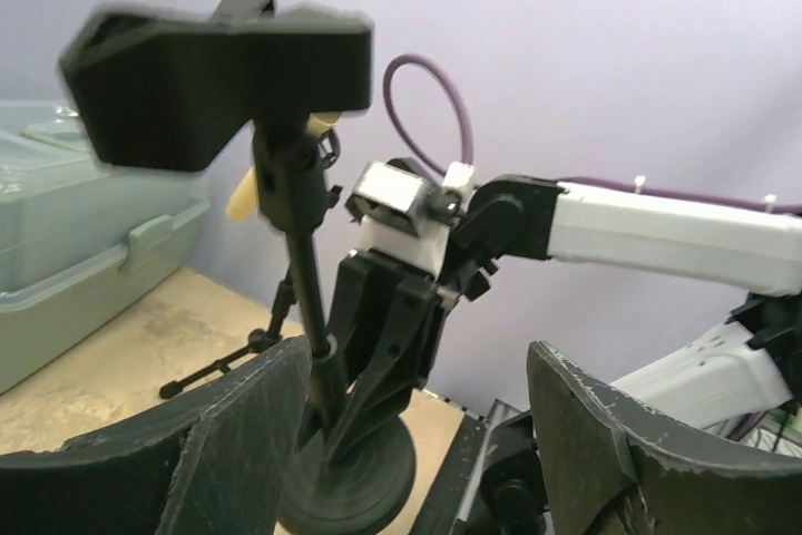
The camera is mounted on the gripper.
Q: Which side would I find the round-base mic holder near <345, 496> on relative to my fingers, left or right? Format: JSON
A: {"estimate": "left"}
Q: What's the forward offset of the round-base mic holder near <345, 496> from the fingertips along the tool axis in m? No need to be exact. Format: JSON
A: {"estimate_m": 0.02}
